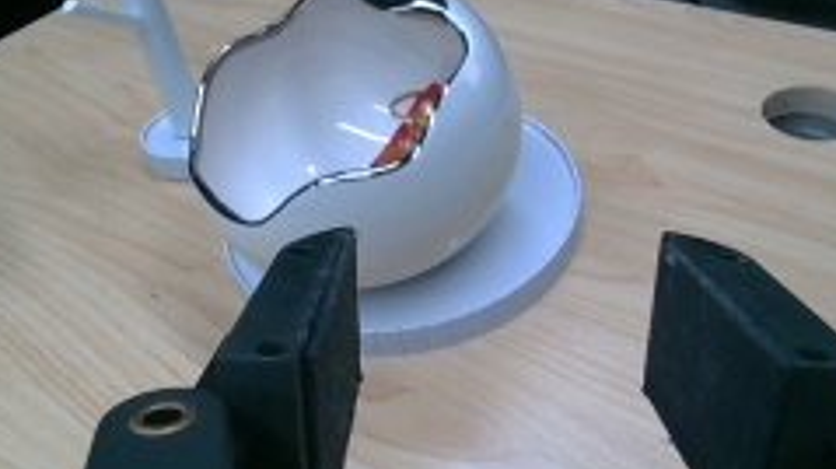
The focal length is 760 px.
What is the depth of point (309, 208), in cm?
25.4
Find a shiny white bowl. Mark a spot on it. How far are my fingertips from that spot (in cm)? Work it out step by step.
Where the fingertips would meet: at (503, 309), depth: about 11.2 cm
Shiny white bowl: at (313, 89), depth: about 35.0 cm
Ahead = object depth - fingertip depth = 35.0 - 11.2 = 23.8 cm
Right of the fingertips: about -6.8 cm
Down from the fingertips: about -8.7 cm
Straight-line distance = sqrt(ahead^2 + right^2 + down^2) = sqrt(23.8^2 + (-6.8)^2 + (-8.7)^2) = 26.2 cm
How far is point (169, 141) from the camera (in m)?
0.419
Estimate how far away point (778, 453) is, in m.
0.075
